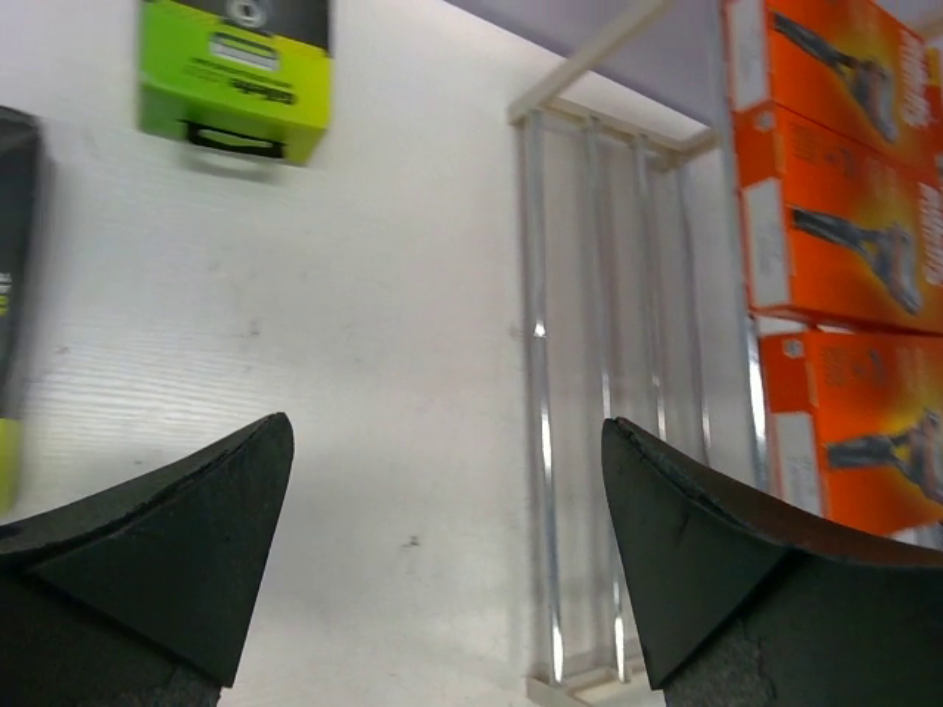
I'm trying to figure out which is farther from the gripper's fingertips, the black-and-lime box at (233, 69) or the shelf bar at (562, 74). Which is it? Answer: The shelf bar.
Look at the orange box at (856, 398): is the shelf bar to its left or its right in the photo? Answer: Left.
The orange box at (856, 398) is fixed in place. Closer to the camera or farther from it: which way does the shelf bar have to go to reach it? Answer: Closer.
